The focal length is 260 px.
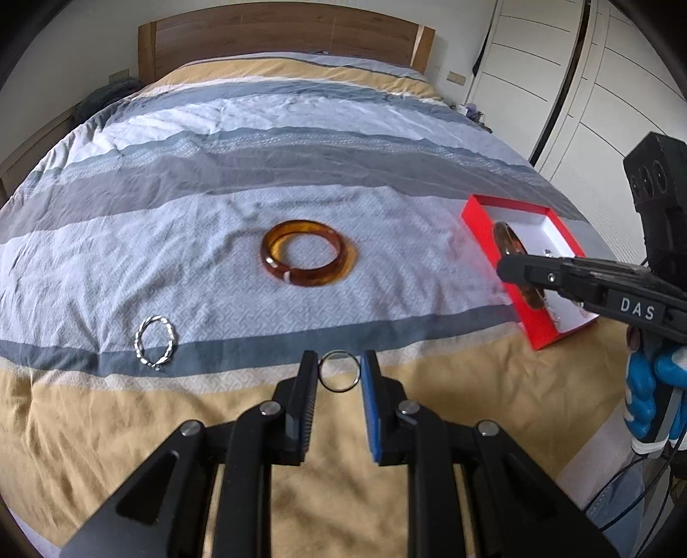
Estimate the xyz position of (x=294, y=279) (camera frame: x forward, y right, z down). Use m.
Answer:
(0.208, -0.036, -0.008)

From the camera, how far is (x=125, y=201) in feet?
0.805

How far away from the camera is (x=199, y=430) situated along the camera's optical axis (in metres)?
0.065

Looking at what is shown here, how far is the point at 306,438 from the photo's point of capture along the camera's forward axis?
0.246 ft

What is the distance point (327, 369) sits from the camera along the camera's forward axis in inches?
6.72

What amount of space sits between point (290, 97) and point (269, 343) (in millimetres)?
748

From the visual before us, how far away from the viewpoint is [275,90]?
66.2cm

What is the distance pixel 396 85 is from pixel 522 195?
1021 millimetres

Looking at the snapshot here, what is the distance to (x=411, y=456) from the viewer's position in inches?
2.44

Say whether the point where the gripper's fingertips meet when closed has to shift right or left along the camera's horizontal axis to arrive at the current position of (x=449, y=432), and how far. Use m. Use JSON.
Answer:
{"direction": "right", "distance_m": 0.033}

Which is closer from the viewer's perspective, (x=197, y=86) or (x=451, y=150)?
(x=451, y=150)

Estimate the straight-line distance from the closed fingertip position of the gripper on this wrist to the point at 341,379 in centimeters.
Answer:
4.5

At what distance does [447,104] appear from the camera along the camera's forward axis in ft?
5.100

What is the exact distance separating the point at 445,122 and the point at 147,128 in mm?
925

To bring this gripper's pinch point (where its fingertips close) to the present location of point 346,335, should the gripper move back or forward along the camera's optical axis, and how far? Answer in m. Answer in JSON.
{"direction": "forward", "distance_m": 0.057}

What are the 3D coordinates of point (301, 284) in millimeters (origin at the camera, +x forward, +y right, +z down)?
(208, -31, -4)

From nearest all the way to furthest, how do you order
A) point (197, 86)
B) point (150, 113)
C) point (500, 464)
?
1. point (500, 464)
2. point (150, 113)
3. point (197, 86)

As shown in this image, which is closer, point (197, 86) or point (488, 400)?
point (488, 400)

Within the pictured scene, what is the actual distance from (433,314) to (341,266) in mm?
88

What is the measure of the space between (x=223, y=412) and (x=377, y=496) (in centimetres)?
10.9

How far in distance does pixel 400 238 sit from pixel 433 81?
6.390 ft

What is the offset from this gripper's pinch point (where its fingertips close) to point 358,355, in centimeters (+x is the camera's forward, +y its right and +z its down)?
(4.8, 1.3, 1.1)

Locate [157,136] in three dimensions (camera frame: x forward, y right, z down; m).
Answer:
(0.378, -0.378, -0.315)

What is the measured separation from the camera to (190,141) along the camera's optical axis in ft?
1.183

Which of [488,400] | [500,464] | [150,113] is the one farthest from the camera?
[150,113]

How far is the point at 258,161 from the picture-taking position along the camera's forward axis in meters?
0.328

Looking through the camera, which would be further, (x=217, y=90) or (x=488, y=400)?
(x=217, y=90)
